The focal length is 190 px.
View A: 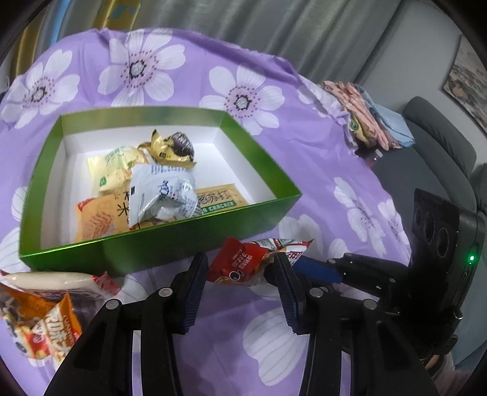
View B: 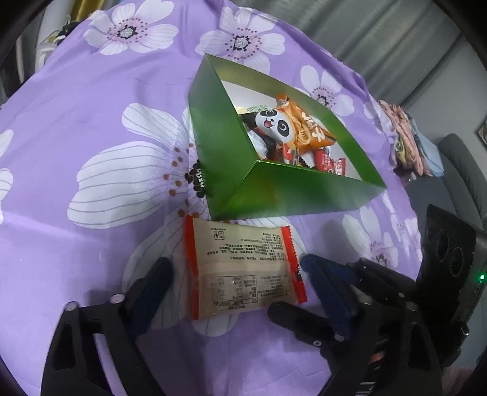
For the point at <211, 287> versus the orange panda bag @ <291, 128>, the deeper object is the orange panda bag @ <291, 128>.
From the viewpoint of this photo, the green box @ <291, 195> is 144 millimetres away.
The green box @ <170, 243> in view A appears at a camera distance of 136 millimetres.
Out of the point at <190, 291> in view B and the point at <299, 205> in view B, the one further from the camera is the point at <299, 205> in view B.
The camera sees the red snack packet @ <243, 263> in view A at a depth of 110 millimetres.
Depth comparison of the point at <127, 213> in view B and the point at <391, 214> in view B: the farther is the point at <391, 214> in view B.
